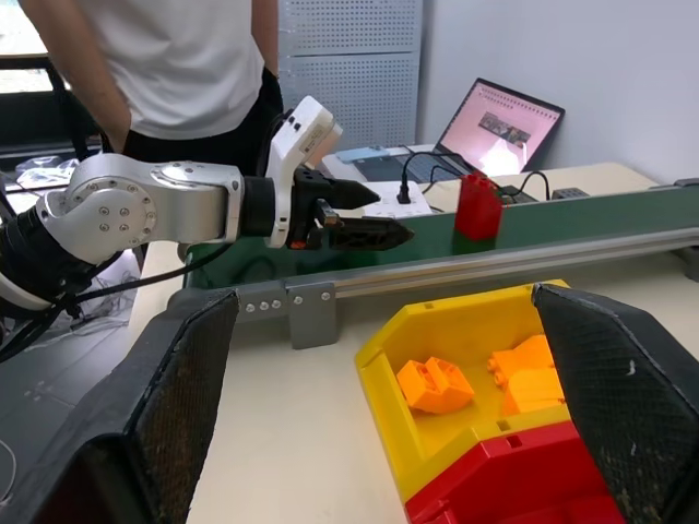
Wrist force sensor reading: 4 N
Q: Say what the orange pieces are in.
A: The orange pieces are in the yellow bin.
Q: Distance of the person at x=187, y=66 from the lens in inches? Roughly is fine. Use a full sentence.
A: The z-distance from the camera to the person at x=187, y=66 is 30 inches.
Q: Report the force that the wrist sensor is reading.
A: The wrist force sensor reads 4 N.
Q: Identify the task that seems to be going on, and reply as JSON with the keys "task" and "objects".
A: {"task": "sorting parts between a conveyor belt and bins", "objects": ["red block", "orange pieces", "yellow bin", "red bin"]}
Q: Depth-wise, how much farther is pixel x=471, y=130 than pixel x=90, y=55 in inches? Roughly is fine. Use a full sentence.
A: The distance from the camera to pixel x=471, y=130 exceeds that to pixel x=90, y=55 by 16 inches.
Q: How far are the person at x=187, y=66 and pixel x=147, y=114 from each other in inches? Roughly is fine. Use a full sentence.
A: The distance from the person at x=187, y=66 to pixel x=147, y=114 is 5 inches.
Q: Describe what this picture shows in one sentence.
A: A robot arm reaches over a green conveyor belt carrying a red block, with yellow and red bins in front and a person and an open laptop behind.
